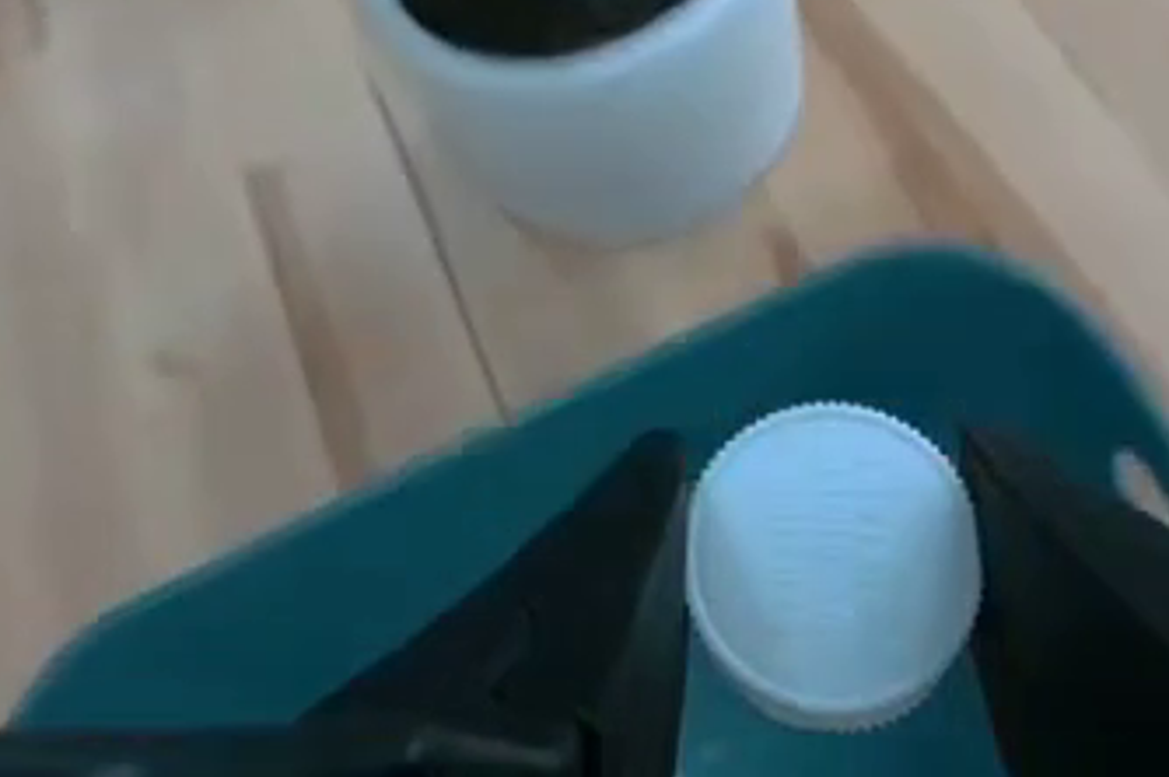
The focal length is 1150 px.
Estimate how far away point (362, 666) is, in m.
0.236
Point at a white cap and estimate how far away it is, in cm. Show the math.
Location: (827, 589)
Edges: (833, 404), (833, 729)
Apparent size = 729 − 404 = 325 px
Physical size ≈ 2.8 cm
Depth = focal length × physical size ÷ apparent size = 1150 × 2.8 ÷ 325 = 9.9 cm
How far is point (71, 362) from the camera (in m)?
0.305
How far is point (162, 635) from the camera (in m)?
0.196
